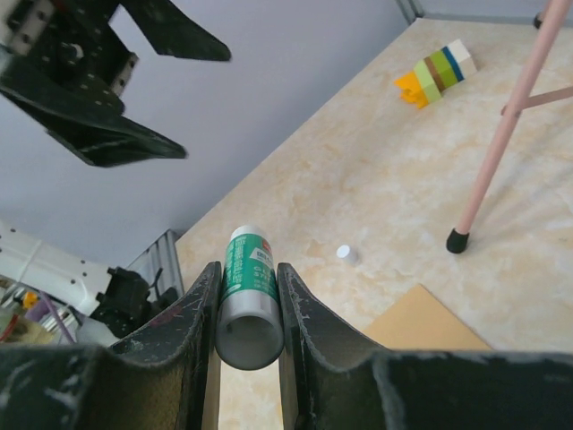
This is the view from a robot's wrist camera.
Of the spot at pixel (206, 377) and the spot at pixel (545, 207), the shallower in depth is the spot at pixel (206, 377).
Of the spot at pixel (485, 86) and the spot at pixel (423, 253), the shallower in depth is the spot at pixel (423, 253).
Of the spot at pixel (329, 133) and the spot at pixel (512, 110), the shallower in depth is the spot at pixel (512, 110).
The depth of the spot at pixel (505, 306) is 37.4 centimetres.
Measured in 3D, the distance from the spot at pixel (206, 377) to the spot at pixel (423, 253) is 41.4 centimetres.
The real-world distance between the spot at pixel (485, 86) and the spot at pixel (545, 207) is approximately 24.1 centimetres.
